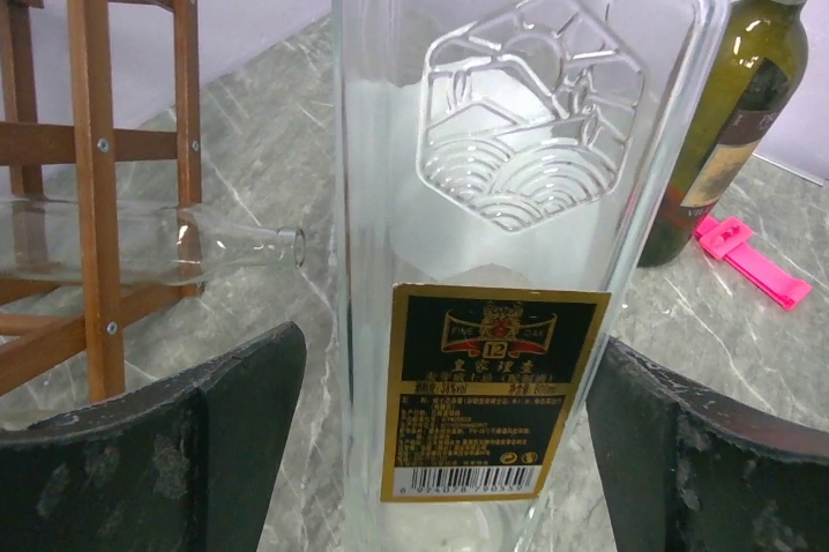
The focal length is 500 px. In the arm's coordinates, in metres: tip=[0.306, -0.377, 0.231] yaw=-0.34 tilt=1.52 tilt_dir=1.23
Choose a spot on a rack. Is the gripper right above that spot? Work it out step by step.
Rack: at (17, 142)
Spot straight below the gripper: (440, 336)
Gap right in the picture ≈ -0.200 m
Gap up in the picture ≈ 0.111 m
Picture right, in the arm's axes = (cos(yaw), sin(yaw)) = (cos(-0.34), sin(-0.34)) = (0.943, -0.333)
Picture up, in the arm's axes = (-sin(yaw), cos(yaw)) = (0.333, 0.943)
Move = gap right * picture right + gap up * picture up = -0.200 * (0.943, -0.333) + 0.111 * (0.333, 0.943) = (-0.152, 0.171) m
Target = tip + move = (0.306, -0.377) + (-0.152, 0.171) = (0.154, -0.206) m
Distance to move = sqrt((-0.152)^2 + 0.171^2) = 0.229 m
Lined up (within 0.02 m)? 0.229 >= 0.02, so no
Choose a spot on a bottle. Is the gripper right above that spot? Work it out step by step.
Bottle: at (762, 56)
Spot straight below the gripper: (440, 336)
Gap right in the picture ≈ 0.176 m
Gap up in the picture ≈ 0.195 m
Picture right, in the arm's axes = (cos(yaw), sin(yaw)) = (cos(-0.34), sin(-0.34)) = (0.943, -0.333)
Picture up, in the arm's axes = (-sin(yaw), cos(yaw)) = (0.333, 0.943)
Move = gap right * picture right + gap up * picture up = 0.176 * (0.943, -0.333) + 0.195 * (0.333, 0.943) = (0.231, 0.125) m
Target = tip + move = (0.306, -0.377) + (0.231, 0.125) = (0.537, -0.252) m
Distance to move = sqrt(0.231^2 + 0.125^2) = 0.263 m
Lined up (within 0.02 m)? 0.263 >= 0.02, so no
